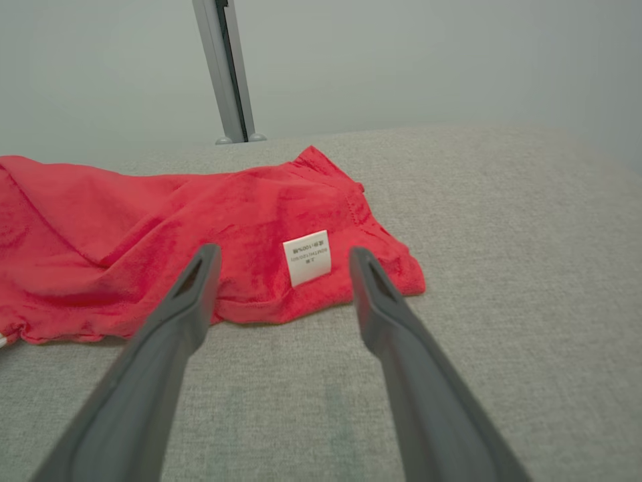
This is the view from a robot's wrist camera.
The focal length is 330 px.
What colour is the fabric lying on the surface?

Bright red

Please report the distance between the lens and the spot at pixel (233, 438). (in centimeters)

14.8 centimetres

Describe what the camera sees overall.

A piece of crumpled red fabric with a small white printed tag lies on a grey, textured surface. Two dark gripper fingers reach in from the bottom of the view. Behind the surface there is a plain pale background with a metal post.

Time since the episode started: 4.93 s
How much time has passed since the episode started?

4.93 s

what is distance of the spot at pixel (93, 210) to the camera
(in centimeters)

22.6 centimetres

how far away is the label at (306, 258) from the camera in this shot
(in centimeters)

18.4 centimetres

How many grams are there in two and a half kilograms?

There are 2,500 grams in two and a half kilograms.

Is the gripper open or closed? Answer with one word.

Open

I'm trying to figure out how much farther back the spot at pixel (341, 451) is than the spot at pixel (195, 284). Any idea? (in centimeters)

6.2 centimetres

